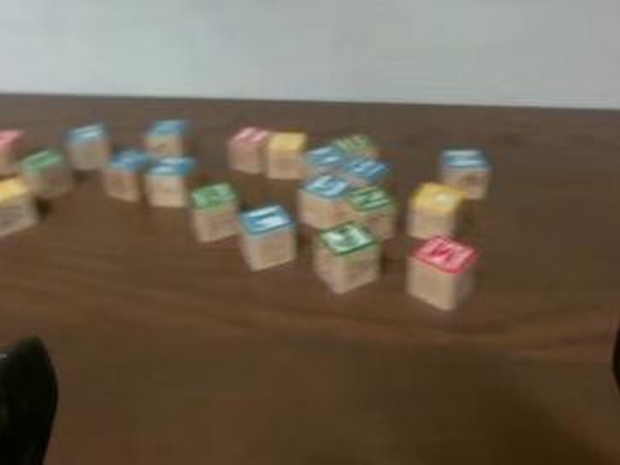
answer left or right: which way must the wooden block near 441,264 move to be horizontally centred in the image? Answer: Left
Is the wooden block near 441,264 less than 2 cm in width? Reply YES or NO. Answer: NO
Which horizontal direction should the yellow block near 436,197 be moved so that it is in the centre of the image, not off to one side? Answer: Left
